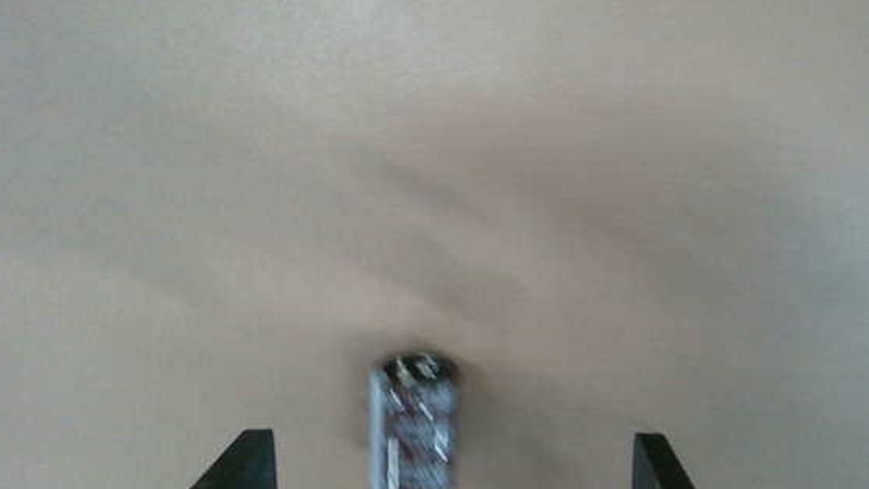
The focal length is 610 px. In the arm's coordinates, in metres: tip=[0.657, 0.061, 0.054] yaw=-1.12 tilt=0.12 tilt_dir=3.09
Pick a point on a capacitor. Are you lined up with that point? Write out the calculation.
Capacitor: pixel (414, 431)
Where the gripper would land: (472, 377)
Offset right in the picture ≈ -0.018 m
Offset up in the picture ≈ -0.011 m
Picture right, in the arm's axes = (cos(yaw), sin(yaw)) = (cos(-1.12), sin(-1.12)) = (0.436, -0.900)
Picture up, in the arm's axes = (-sin(yaw), cos(yaw)) = (0.900, 0.436)
Move = offset right × picture right + offset up × picture up = -0.018 × (0.436, -0.900) + (-0.011) × (0.900, 0.436) = (-0.018, 0.011) m
Target = tip + move = (0.657, 0.061) + (-0.018, 0.011) = (0.639, 0.072) m
Distance to move = √((-0.018)² + 0.011²) = 0.021 m
Lined up (within 0.02 m)? 0.021 ≥ 0.02, so no
